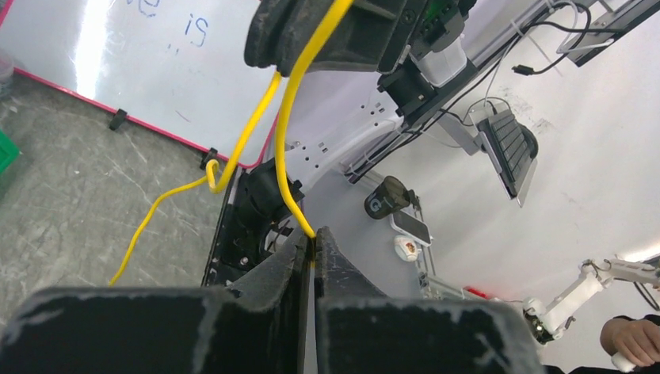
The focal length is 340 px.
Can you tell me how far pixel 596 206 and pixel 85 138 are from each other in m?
1.824

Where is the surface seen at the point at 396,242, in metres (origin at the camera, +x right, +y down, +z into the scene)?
(0.164, 0.137, 0.840)

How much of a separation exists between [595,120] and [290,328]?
1.383m

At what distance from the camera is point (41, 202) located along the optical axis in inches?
17.01

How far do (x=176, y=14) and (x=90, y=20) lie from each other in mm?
125

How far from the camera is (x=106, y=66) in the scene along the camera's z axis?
53.6cm

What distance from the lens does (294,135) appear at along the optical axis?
84.8 cm

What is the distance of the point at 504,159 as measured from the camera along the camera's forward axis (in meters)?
0.591

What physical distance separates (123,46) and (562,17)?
86.4 cm

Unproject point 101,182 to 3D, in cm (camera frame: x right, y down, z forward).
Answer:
(-33.3, -0.6, 49.4)

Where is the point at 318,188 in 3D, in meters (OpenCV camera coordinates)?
(-0.025, 0.005, 0.790)

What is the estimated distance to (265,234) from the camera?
0.601m

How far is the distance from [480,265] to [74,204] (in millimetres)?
1845

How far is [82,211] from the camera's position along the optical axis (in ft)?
1.498

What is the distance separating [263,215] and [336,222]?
239 millimetres

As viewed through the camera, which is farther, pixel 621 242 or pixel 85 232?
pixel 621 242

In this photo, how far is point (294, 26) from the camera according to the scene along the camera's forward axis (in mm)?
102

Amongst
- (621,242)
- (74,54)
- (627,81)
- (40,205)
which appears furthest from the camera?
(621,242)

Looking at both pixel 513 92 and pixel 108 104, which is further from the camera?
pixel 513 92

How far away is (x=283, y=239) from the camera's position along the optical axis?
64.8cm

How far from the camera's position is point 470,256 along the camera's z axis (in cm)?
174.8

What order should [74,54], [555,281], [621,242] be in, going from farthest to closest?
1. [555,281]
2. [621,242]
3. [74,54]

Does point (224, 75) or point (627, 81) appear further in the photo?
point (627, 81)
